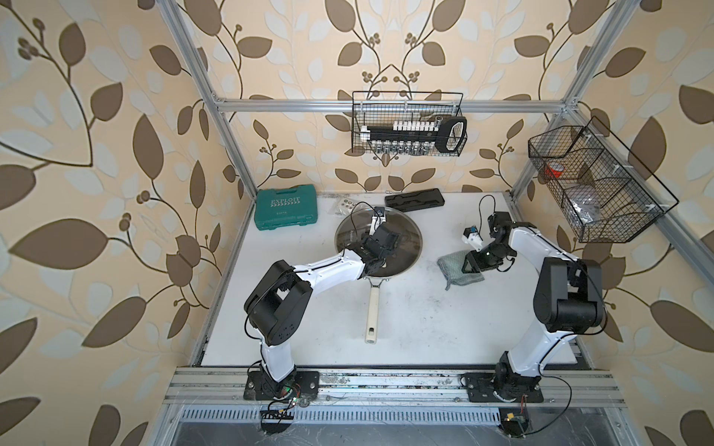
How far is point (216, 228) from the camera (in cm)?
98.4
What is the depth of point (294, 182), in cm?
121.6
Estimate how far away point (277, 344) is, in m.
0.498
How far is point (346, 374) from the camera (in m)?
0.784
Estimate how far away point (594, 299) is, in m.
0.473
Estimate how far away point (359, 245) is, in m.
0.693
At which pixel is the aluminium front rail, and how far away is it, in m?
(190, 386), 0.765 m
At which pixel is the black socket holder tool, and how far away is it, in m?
(445, 134), 0.851 m
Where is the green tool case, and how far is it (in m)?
(297, 204), 1.125 m
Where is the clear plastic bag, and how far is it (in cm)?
(588, 209), 73.7 cm
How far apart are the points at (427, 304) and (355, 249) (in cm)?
39.1
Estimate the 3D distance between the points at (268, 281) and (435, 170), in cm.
88.2
